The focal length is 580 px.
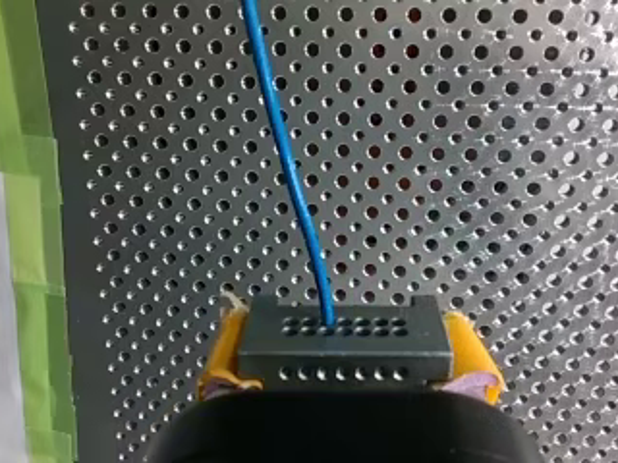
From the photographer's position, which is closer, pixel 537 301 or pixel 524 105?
pixel 524 105

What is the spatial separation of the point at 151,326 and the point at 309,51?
226 mm

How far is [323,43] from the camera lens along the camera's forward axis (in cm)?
35.5

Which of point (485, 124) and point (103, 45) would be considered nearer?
point (485, 124)

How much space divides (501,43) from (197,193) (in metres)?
0.212

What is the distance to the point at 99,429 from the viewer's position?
1.525 feet

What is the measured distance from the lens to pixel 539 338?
387mm

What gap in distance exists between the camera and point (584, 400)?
39.5 cm

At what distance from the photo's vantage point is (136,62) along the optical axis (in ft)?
1.241

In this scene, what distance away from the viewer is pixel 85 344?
444 millimetres

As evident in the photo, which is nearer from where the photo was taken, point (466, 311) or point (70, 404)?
point (466, 311)

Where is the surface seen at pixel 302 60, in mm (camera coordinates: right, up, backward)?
(-4, 104, -360)

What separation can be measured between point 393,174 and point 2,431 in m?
0.380

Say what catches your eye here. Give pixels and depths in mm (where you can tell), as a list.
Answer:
- connector [346, 338]
- blue cable [282, 145]
- perforated table [551, 193]: 359 mm

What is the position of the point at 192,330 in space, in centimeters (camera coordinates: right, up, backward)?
(-8.5, -7.2, -42.6)

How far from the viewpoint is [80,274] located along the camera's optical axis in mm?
427

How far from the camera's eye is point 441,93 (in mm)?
356

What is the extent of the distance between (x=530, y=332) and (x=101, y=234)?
0.303 metres
